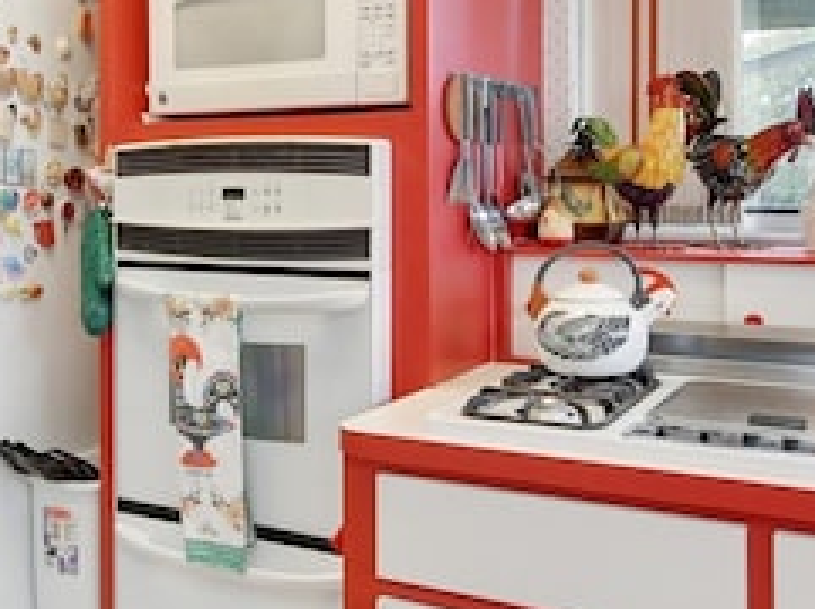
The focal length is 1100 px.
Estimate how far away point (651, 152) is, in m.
2.224
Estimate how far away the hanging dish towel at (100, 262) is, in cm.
233.0
